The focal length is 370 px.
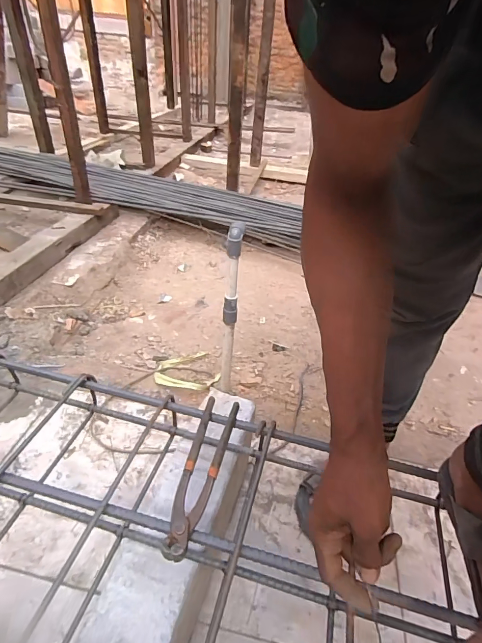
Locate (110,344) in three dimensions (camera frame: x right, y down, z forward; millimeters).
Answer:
(-413, 73, 1158)

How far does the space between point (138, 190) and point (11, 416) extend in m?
1.24

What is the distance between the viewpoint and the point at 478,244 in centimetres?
47.9

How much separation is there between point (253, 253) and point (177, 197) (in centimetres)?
46.6

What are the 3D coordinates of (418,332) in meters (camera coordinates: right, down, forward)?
(0.277, 0.018, 0.572)

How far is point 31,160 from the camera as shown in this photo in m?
1.91

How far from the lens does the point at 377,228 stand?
1.007ft

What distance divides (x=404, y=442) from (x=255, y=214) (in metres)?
1.18

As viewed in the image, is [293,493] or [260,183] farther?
[260,183]

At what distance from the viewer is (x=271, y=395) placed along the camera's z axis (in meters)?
1.00

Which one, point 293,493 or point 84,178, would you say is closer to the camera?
point 293,493

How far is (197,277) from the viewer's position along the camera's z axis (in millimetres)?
1485

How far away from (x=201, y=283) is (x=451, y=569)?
44.55 inches

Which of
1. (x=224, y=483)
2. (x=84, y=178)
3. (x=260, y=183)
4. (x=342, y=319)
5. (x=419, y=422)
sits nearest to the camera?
(x=342, y=319)

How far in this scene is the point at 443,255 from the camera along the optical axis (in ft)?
1.63

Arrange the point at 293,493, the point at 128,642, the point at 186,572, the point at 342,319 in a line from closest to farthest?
the point at 342,319, the point at 128,642, the point at 186,572, the point at 293,493

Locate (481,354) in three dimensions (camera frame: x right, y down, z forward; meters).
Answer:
(0.784, 0.107, 1.190)

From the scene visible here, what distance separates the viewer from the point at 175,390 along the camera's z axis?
37.36 inches

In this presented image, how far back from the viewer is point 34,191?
1.73 m

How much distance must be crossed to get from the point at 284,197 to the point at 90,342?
1.51 metres

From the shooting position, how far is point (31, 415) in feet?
2.78

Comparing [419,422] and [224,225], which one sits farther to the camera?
[224,225]

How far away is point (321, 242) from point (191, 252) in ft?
4.46
